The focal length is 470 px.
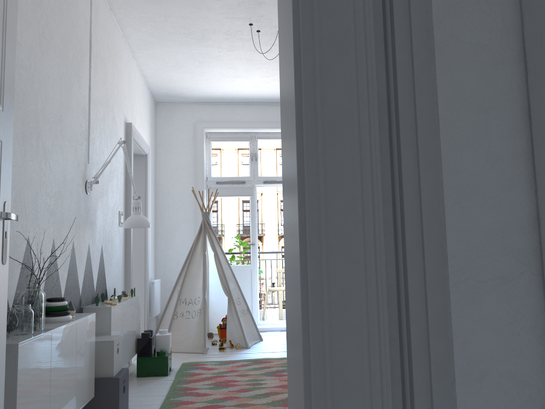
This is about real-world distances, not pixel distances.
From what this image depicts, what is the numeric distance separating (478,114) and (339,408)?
454mm

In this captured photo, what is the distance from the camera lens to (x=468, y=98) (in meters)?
0.68

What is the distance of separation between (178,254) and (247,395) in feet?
9.88

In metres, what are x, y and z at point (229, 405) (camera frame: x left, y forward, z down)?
(0.27, 2.92, 1.22)

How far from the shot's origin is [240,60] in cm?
483

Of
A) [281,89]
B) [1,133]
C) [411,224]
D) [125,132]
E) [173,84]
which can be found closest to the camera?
[411,224]

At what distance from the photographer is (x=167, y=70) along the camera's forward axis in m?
5.03

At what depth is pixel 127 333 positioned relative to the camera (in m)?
3.45

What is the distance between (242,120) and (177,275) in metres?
2.14

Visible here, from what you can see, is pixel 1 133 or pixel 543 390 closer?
pixel 543 390

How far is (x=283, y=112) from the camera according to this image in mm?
839

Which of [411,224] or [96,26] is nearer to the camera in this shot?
[411,224]

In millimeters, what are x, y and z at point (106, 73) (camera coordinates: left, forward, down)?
(1281, 3636, -1036)

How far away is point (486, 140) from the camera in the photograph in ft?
2.22

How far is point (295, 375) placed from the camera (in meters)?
0.74

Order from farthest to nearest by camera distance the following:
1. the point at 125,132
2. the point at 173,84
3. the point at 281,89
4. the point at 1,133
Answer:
the point at 173,84, the point at 125,132, the point at 1,133, the point at 281,89

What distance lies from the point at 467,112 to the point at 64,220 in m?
2.48

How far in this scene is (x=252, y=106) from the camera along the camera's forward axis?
615 cm

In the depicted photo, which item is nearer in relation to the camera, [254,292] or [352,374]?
[352,374]

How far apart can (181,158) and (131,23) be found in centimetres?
219

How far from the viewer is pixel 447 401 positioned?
2.12 feet

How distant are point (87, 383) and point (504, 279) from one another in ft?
7.83

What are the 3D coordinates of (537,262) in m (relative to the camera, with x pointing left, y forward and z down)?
(-0.37, 0.66, 0.08)
